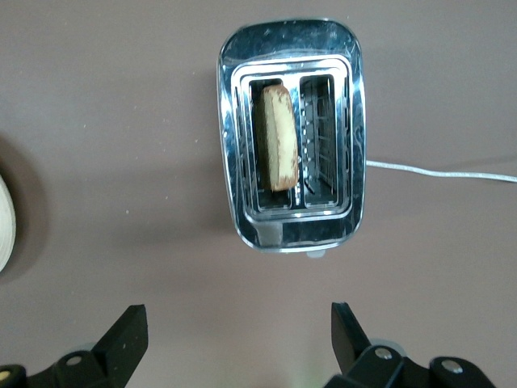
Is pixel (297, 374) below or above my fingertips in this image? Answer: below
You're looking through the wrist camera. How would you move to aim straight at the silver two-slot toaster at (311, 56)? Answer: right: 6.4 cm, up: 18.0 cm
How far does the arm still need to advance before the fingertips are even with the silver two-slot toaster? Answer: 16.9 cm
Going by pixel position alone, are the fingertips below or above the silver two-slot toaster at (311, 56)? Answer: below
